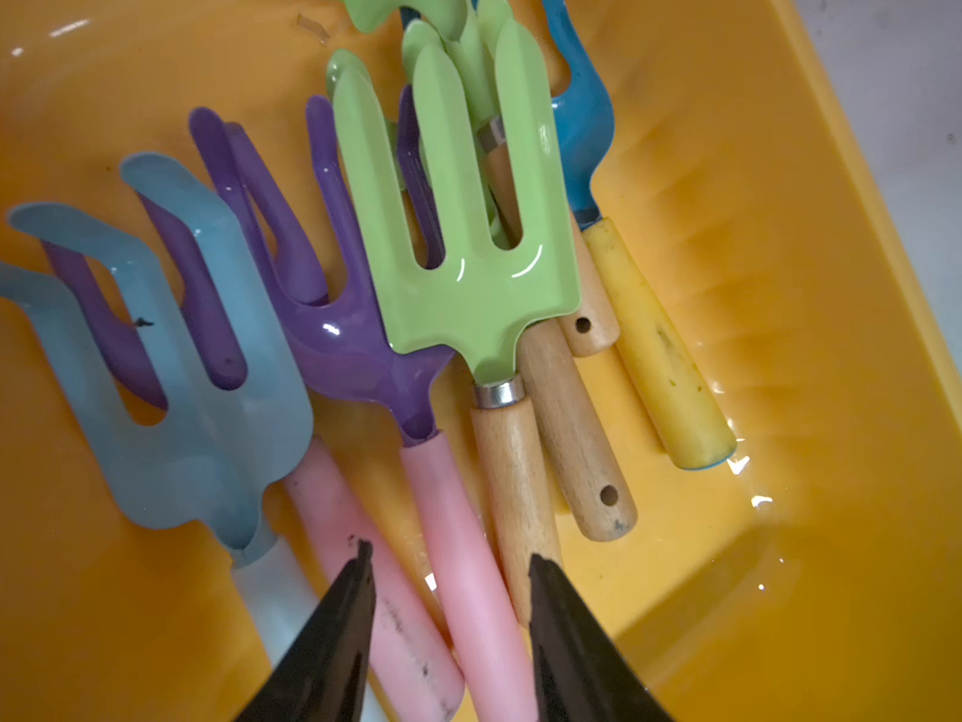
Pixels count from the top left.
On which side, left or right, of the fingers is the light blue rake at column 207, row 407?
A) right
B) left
B
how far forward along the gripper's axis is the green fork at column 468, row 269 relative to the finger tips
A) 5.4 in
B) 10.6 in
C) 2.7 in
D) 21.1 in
C
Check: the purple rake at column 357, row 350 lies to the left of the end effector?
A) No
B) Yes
B
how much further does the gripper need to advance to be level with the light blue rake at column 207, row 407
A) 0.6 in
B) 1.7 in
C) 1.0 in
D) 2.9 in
B
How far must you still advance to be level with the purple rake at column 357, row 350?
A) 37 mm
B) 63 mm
B
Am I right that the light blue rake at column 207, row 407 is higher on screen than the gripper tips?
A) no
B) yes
B
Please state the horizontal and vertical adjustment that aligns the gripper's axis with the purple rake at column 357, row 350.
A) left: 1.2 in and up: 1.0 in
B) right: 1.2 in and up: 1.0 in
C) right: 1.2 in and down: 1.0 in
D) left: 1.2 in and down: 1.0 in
A
